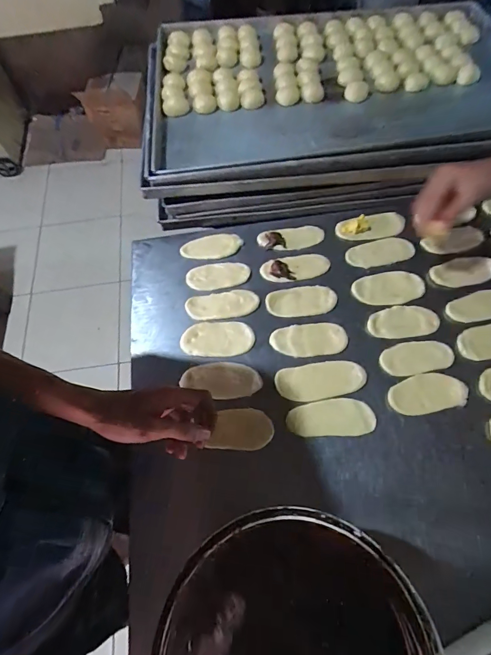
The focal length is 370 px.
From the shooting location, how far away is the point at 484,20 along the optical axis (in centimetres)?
77.7

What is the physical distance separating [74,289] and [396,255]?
1411 millimetres

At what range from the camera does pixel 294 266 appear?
0.64 m

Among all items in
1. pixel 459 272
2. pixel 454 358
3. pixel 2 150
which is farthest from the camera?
pixel 2 150

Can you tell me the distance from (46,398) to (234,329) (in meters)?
0.29

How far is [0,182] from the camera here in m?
1.75

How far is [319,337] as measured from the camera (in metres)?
0.58

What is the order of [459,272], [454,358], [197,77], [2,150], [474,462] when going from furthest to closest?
[2,150], [197,77], [459,272], [454,358], [474,462]

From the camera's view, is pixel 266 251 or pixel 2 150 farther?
pixel 2 150

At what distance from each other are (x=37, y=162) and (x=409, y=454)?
2.06 meters

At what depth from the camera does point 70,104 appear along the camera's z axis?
1713 millimetres

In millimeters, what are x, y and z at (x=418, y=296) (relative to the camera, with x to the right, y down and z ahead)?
(284, -51, 608)

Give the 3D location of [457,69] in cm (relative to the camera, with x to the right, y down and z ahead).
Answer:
(42.8, -51.9, 74.4)

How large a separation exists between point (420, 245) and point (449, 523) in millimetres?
431

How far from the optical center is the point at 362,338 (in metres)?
0.58

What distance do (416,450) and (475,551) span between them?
0.425 feet

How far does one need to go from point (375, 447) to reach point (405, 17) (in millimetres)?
969

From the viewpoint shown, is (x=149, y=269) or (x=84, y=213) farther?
(x=84, y=213)

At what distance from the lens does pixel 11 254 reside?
165.9 centimetres

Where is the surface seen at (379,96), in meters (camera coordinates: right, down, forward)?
(0.270, -0.467, 0.745)

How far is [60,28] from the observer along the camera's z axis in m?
1.37

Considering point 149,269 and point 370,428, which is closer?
point 370,428

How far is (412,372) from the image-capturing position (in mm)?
554
